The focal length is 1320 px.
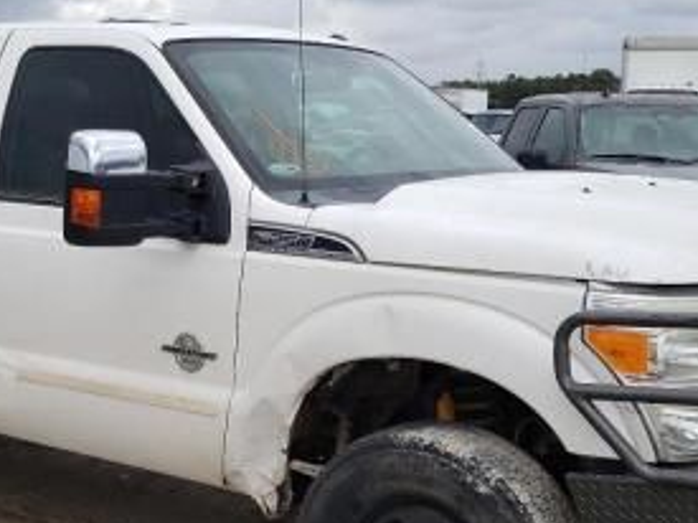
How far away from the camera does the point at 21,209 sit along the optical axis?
14.6ft

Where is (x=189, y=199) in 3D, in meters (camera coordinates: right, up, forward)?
(-0.48, 0.19, 3.91)

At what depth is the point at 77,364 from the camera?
4292mm

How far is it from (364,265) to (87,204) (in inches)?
30.9

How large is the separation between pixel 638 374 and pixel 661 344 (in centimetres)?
9

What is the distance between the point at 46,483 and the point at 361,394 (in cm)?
224

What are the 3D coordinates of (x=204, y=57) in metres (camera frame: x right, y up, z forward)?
(-0.47, 0.67, 4.32)

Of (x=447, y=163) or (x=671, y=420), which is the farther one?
(x=447, y=163)

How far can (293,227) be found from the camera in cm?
382

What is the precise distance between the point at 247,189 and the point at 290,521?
6.44 ft

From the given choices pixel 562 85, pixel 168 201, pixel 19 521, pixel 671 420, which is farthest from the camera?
pixel 562 85

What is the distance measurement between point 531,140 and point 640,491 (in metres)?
7.53

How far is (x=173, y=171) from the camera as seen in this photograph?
3890 millimetres

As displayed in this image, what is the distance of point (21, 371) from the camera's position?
4.44 metres

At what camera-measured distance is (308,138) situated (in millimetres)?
4231

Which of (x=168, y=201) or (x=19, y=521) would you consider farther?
(x=19, y=521)

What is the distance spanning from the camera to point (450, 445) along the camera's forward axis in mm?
3554

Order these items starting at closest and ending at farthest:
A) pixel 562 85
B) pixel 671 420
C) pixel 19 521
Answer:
pixel 671 420 → pixel 19 521 → pixel 562 85

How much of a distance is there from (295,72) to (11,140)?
1016 millimetres

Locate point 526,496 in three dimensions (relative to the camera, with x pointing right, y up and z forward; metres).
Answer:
(0.46, -0.61, 3.43)

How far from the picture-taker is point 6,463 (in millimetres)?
6030

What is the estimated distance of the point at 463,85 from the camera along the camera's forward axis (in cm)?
5360

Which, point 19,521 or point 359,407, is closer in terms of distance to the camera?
point 359,407
